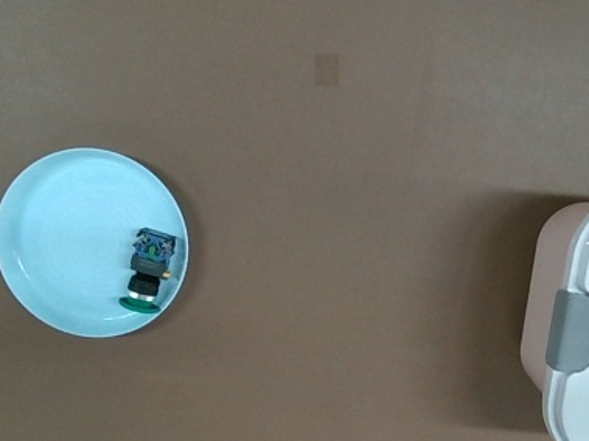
**How far away does the plate located at (66, 241) sit from the point where this was shot? Use a full sentence.**
The distance from the camera to the plate located at (66, 241) is 60.5 cm.

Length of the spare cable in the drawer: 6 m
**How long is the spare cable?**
6 m

**Depth to the spot at (572, 120), please. Use a full sentence.**
The scene depth at the spot at (572, 120) is 59.5 cm.

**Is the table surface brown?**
Yes, the surface is brown.

**i need the depth for the spot at (331, 213)
Use a full sentence.**
From the viewpoint of this photo, the spot at (331, 213) is 60.5 cm away.

**distance the plate located at (66, 241) and the spot at (558, 114)
Use a full sentence.**
The 3D distance between the plate located at (66, 241) and the spot at (558, 114) comes to 50.3 cm.

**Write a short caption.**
Push-button switch on a light blue plate

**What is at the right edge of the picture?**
It's a pale pink and white container with a grey clip.

